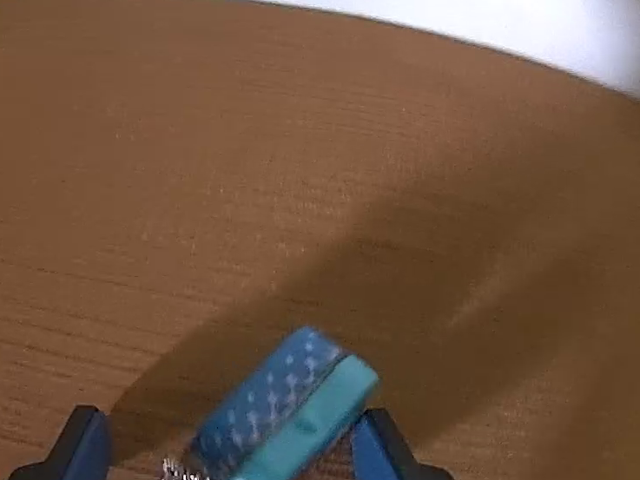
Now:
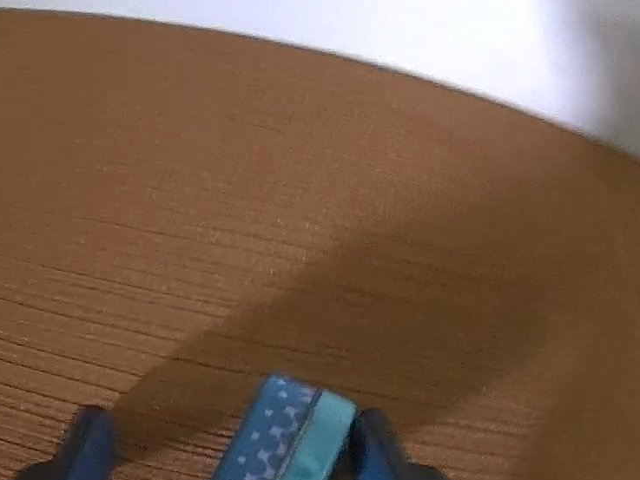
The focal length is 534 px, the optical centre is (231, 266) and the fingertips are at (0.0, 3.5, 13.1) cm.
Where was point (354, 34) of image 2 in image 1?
out of view
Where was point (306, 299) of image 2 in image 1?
[322, 252]
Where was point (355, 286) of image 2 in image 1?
[370, 237]
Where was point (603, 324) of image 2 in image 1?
[630, 279]
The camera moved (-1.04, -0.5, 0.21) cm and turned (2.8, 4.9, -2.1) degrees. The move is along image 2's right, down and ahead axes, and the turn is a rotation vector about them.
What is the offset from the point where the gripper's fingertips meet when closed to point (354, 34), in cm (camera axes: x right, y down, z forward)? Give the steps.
Same point in image 1: out of view, so can't triangulate
Depth ≈ 21.2 cm
Right of the camera ≈ 5.4 cm
Down from the camera ≈ -10.1 cm
Offset = (right, down, depth) - fingertips = (5.4, -10.1, 21.2) - (0.0, 3.5, 13.1) = (5.4, -13.6, 8.1) cm
Would the fingertips close on that exact spot? no
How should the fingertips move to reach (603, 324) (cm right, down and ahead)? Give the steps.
Same point in image 1: (630, 279)
Lens distortion: too large to triangulate
Depth ≈ 16.8 cm
Right of the camera ≈ 14.3 cm
Down from the camera ≈ 2.2 cm
Offset = (right, down, depth) - fingertips = (14.3, 2.2, 16.8) - (0.0, 3.5, 13.1) = (14.3, -1.3, 3.7) cm
Would the fingertips close on that exact spot? no
